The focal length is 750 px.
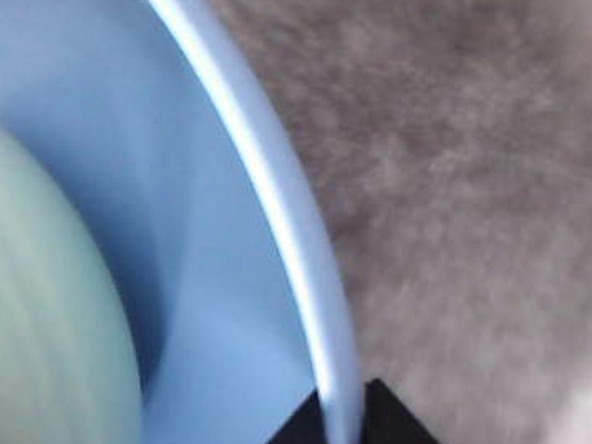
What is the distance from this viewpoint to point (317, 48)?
0.144 meters

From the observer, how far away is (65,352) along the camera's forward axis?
0.118 m

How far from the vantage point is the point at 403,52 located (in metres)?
0.134

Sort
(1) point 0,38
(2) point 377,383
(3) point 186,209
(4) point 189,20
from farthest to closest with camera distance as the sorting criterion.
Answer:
(1) point 0,38
(3) point 186,209
(2) point 377,383
(4) point 189,20

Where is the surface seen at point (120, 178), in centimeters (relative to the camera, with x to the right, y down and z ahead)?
(-3.5, -0.9, 15.2)

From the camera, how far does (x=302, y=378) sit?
0.128m

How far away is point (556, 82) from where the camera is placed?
12.0cm

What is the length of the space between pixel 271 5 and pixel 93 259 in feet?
0.195

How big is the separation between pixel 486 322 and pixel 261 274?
0.140ft

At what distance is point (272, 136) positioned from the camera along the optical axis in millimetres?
97

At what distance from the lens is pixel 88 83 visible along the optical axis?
0.150 meters

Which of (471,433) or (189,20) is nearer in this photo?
(189,20)

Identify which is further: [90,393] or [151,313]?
[151,313]

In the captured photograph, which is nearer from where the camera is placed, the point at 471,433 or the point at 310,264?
the point at 310,264

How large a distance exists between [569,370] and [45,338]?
0.087 metres

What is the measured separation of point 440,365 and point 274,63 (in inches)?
2.69

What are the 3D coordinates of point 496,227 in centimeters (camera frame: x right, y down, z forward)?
(3.6, 0.1, 13.1)

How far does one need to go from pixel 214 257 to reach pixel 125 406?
3.0 centimetres

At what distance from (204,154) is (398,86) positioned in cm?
3.7

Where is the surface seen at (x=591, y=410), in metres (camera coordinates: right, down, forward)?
(0.052, 0.033, 0.128)

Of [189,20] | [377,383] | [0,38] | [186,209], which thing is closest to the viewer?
[189,20]

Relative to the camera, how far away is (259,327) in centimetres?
13.3

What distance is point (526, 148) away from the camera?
12.5 centimetres
